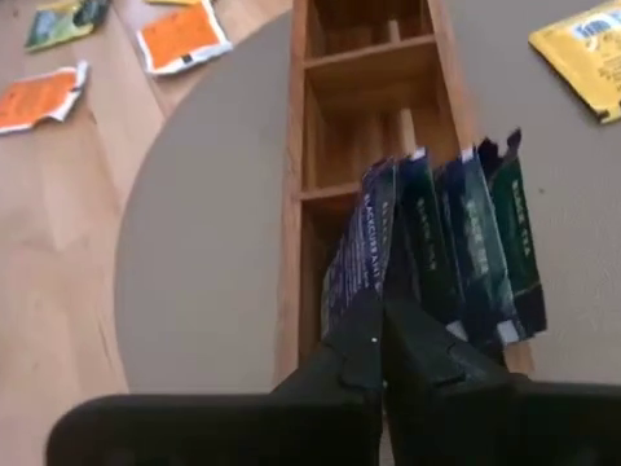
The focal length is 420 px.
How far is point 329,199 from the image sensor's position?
164mm

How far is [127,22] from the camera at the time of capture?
0.367 metres

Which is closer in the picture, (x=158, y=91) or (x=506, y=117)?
(x=506, y=117)

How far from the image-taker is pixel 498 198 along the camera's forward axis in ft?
0.395

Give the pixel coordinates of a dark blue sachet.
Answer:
[366,264]

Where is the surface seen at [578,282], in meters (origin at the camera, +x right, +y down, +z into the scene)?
(0.110, 0.020, 0.164)

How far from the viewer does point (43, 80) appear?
0.352 metres

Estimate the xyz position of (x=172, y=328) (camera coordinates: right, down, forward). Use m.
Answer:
(-0.066, 0.046, 0.208)

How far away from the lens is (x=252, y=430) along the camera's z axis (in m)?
0.035

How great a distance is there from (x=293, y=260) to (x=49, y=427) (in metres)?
0.149

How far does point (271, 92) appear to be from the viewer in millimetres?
273

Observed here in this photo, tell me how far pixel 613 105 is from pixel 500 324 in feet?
0.493

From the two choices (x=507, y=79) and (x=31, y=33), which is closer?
(x=507, y=79)

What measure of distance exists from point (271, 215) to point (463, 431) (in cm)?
18.2

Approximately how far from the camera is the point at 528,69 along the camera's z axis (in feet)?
0.735

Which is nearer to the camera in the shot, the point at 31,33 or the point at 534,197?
the point at 534,197

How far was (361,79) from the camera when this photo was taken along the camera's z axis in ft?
0.670

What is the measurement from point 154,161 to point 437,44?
18.2cm
